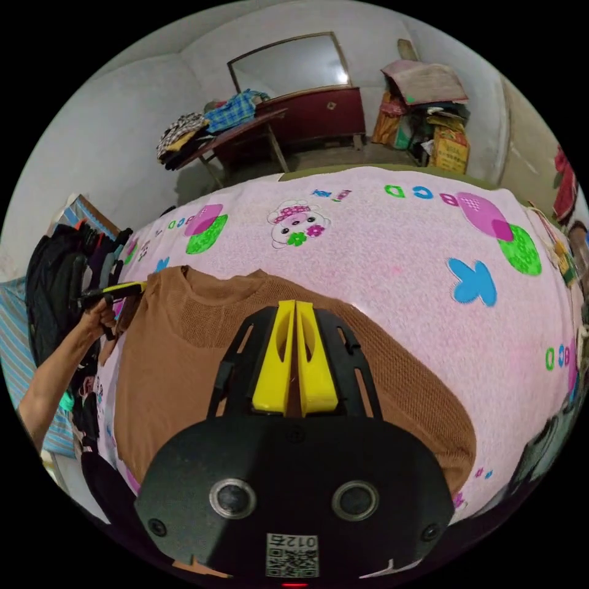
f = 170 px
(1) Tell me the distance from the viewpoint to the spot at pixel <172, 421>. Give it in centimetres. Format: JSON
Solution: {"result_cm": 18.4}
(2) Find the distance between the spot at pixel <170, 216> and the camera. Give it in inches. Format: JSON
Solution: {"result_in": 20.3}
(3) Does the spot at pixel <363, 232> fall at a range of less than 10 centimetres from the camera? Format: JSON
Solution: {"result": false}
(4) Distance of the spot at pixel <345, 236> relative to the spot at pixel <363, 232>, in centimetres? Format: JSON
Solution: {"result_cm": 2.7}
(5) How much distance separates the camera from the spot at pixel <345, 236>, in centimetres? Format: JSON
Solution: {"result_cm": 22.8}
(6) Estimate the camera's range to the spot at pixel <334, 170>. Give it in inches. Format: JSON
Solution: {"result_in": 12.2}
